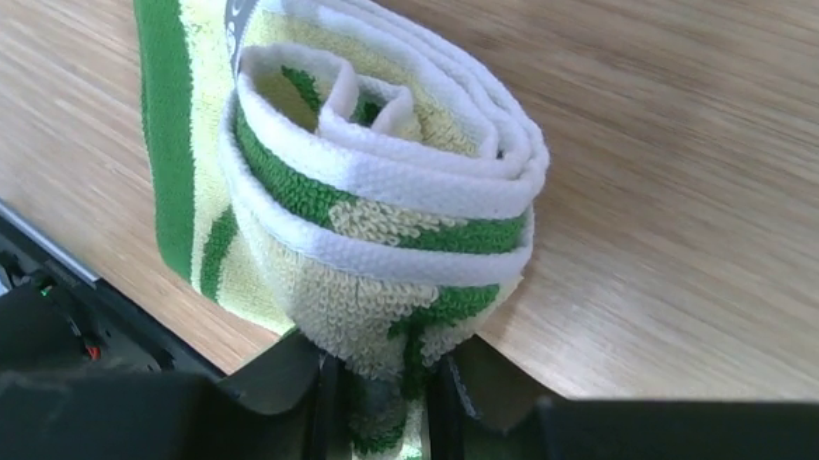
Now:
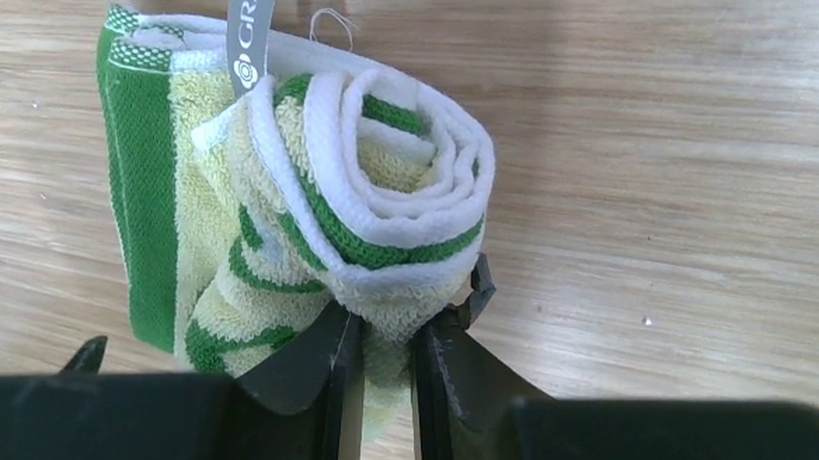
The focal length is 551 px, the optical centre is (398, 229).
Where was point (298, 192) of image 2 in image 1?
moved
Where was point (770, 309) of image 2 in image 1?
out of view
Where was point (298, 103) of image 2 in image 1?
moved
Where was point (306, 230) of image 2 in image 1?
moved
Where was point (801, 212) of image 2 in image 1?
out of view
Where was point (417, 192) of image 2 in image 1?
moved
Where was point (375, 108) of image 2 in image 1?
moved
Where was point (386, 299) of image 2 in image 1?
moved
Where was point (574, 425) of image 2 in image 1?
on the gripper
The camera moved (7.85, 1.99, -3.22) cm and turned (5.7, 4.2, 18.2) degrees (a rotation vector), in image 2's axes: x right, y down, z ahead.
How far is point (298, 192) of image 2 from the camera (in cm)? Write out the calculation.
Same point in image 1: it moved, so can't triangulate
Depth by eye ≈ 10.4 cm
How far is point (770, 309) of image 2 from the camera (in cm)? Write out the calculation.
Same point in image 1: out of view, so can't triangulate
Depth by eye ≈ 13.5 cm
